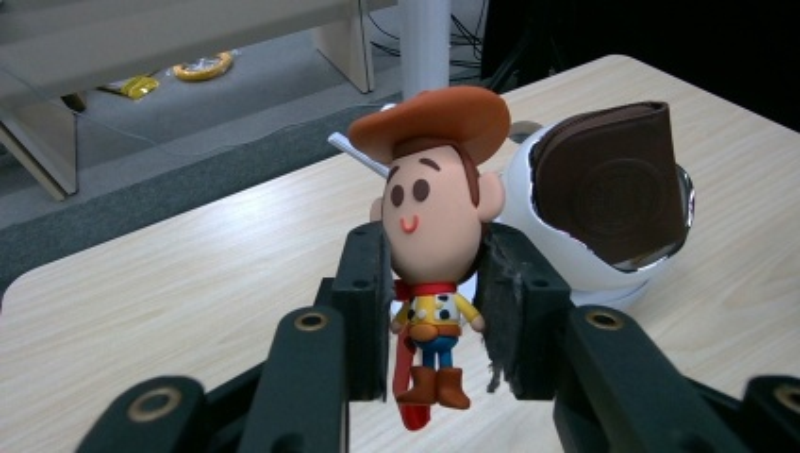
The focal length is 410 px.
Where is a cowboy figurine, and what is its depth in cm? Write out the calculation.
Location: (431, 136)
Endpoints: (408, 402), (432, 92)
Size in the image = √((432 − 408)² + (402 − 92)²) = 311 px
Real size ≈ 6.7 cm
Depth = focal length × real size / size in the image = 410 × 6.7 / 311 = 8.8 cm
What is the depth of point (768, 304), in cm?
32.1
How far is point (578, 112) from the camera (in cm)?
51.1
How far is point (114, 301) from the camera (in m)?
0.351
